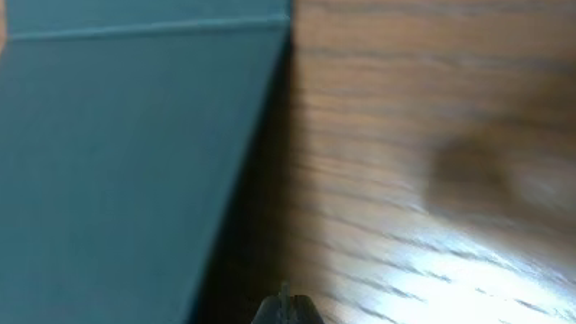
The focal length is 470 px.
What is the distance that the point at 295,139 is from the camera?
139 mm

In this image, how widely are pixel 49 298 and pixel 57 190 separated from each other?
0.130ft

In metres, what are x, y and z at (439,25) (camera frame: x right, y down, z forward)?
(0.035, -0.032, 0.108)

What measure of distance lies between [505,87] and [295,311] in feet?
0.21

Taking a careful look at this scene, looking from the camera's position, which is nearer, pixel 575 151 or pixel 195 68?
pixel 575 151

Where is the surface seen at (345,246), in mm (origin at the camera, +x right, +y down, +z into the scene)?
(16, 24, 133)

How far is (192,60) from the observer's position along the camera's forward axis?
0.491 feet

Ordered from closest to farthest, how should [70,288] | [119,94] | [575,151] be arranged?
[575,151] → [70,288] → [119,94]

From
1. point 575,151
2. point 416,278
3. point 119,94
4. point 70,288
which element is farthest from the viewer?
point 119,94

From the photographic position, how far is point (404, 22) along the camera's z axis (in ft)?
0.37

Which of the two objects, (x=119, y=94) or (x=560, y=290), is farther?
(x=119, y=94)

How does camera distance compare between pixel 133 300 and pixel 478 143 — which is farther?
pixel 133 300

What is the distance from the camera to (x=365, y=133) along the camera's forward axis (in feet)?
0.41

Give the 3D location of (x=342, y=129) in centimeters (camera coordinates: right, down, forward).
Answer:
(1.5, -0.9, 12.9)

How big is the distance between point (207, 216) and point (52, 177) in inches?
3.23

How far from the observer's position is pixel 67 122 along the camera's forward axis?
18.0 centimetres

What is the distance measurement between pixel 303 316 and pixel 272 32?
0.08 metres

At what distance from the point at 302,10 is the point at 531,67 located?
6.2 cm

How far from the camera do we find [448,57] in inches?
4.25

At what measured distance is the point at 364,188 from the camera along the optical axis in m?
0.13

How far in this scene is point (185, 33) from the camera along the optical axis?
15.6cm

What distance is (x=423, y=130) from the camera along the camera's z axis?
0.11m
